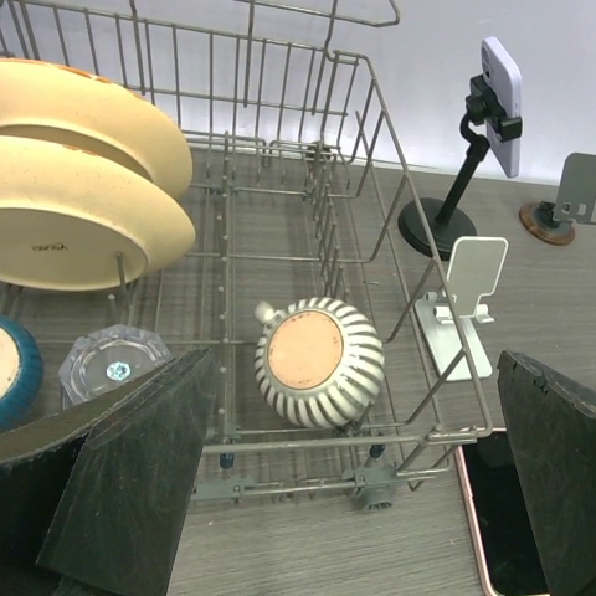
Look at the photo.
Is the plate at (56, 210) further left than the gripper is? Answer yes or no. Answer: Yes
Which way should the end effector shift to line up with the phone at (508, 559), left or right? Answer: Right
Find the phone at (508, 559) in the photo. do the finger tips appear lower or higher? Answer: Higher
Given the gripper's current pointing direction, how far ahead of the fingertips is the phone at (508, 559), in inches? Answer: Approximately 0.4 inches
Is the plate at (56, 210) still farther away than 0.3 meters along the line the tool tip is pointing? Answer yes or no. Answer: No
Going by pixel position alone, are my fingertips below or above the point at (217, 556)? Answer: Above
